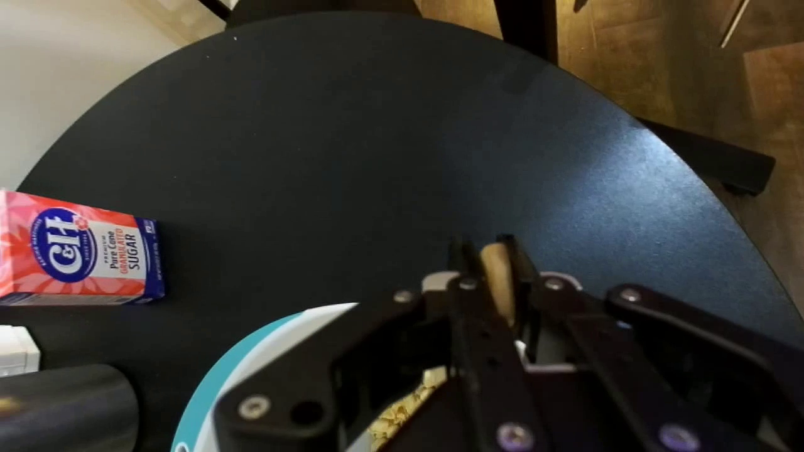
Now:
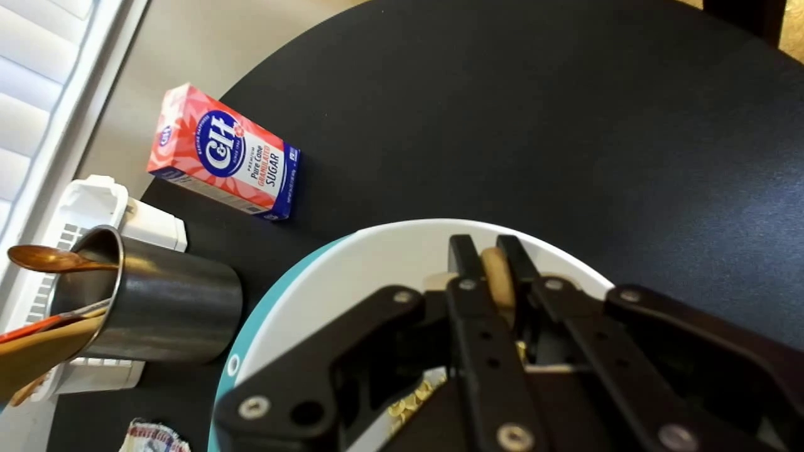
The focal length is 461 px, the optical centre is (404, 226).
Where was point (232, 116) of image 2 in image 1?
[69, 209]
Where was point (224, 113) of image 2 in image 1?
[58, 210]
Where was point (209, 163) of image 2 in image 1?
[58, 271]
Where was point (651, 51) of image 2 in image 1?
[473, 81]
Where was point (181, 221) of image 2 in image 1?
[22, 328]
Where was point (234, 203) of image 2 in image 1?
[98, 301]
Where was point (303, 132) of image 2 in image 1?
[155, 200]
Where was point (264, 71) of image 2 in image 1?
[79, 136]
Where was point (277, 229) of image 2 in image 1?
[153, 309]
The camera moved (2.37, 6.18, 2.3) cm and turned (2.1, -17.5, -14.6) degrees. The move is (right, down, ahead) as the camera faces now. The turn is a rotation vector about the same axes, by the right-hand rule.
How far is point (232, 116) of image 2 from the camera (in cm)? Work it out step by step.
Same point in image 1: (69, 209)
Lens distortion: small
Without the rotation = (69, 209) rotated by (-2.1, 17.5, 14.6) degrees = (259, 172)
Shift in y = 172 − 116 = 56 px
Pixels from centre = 172 − 226 = -54 px
Depth = (focal length × move down − pixels from centre × move ahead) ÷ shift = (461 × 6.18 − (-54) × 2.3) ÷ 56 = (2848.98 − (-124.2)) ÷ 56 = 2973.18 ÷ 56 = 53.1 cm
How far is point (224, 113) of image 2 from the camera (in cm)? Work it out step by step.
Same point in image 1: (58, 210)
Lens distortion: small
Without the rotation = (58, 210) rotated by (-2.1, 17.5, 14.6) degrees = (251, 171)
Shift in y = 171 − 113 = 58 px
Pixels from centre = 171 − 226 = -55 px
Depth = (focal length × move down − pixels from centre × move ahead) ÷ shift = (461 × 6.18 − (-55) × 2.3) ÷ 58 = (2848.98 − (-126.5)) ÷ 58 = 2975.48 ÷ 58 = 51.3 cm
